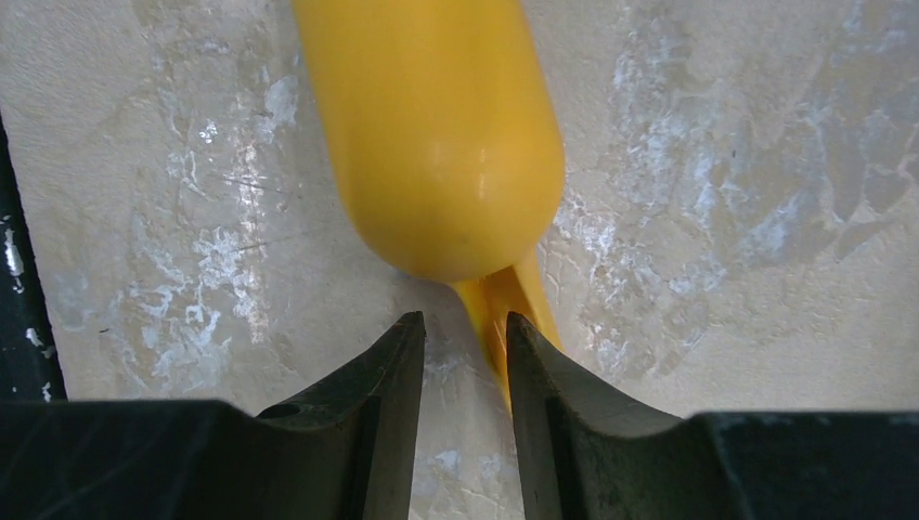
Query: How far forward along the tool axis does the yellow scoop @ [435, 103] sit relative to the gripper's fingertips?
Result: 1.0 cm
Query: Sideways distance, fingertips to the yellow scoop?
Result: 0.5 cm to the left
